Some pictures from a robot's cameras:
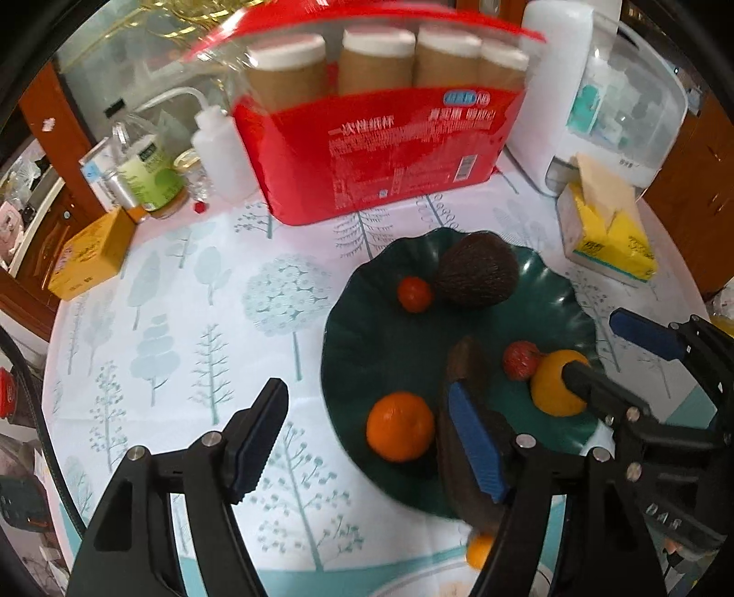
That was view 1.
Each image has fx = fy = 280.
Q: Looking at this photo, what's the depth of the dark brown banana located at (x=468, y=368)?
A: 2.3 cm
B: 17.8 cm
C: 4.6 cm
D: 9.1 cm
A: B
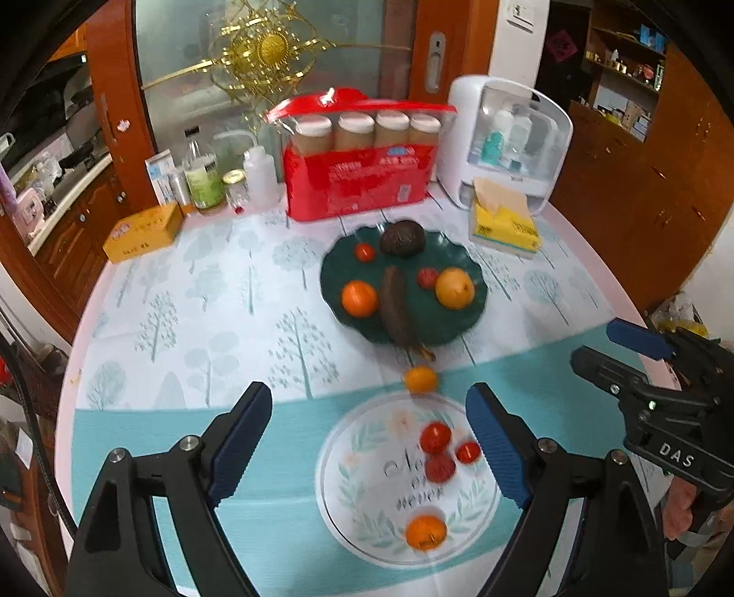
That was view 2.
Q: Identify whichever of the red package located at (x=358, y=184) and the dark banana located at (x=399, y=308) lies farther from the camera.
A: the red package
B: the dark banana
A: A
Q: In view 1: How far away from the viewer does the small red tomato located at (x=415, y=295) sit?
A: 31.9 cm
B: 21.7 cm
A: B
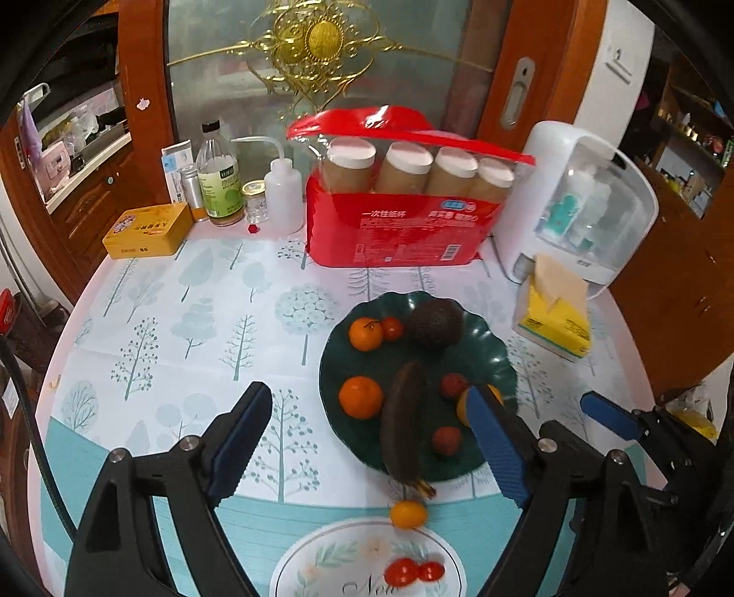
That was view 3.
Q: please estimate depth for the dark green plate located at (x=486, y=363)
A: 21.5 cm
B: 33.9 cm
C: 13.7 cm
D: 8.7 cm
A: B
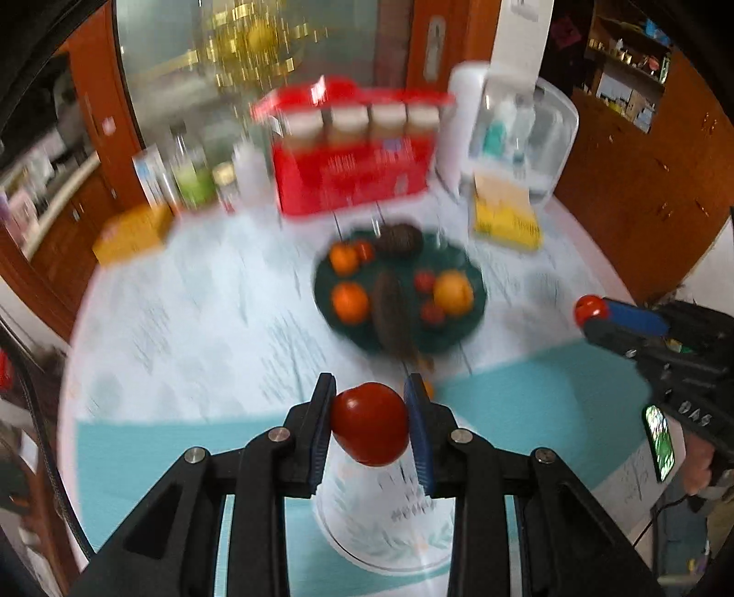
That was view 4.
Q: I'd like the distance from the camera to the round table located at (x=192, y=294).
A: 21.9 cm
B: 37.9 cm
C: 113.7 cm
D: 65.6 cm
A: B
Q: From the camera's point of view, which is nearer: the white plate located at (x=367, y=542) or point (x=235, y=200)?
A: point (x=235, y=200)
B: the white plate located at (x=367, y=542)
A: B
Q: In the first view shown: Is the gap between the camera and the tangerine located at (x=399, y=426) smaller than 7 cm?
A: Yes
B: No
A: B
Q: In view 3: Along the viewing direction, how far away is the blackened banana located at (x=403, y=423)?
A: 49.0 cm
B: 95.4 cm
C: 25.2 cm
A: C
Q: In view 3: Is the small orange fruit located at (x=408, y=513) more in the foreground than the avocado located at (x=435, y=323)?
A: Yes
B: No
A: A
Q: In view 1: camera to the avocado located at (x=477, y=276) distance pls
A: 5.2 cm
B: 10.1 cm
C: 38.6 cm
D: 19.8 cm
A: D
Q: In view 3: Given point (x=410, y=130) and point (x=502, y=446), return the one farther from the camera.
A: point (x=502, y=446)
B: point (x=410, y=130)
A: B
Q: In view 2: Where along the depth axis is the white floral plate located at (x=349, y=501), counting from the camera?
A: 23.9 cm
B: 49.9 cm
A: A
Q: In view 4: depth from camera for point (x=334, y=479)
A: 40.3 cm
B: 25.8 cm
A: B
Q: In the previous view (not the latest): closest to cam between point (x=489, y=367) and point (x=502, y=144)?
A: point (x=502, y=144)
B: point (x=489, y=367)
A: B
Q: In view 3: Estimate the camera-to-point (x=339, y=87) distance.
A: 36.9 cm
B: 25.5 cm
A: A
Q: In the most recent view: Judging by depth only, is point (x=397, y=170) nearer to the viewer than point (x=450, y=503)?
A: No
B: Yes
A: A
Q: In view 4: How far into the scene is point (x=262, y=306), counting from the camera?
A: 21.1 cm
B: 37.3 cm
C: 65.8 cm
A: B
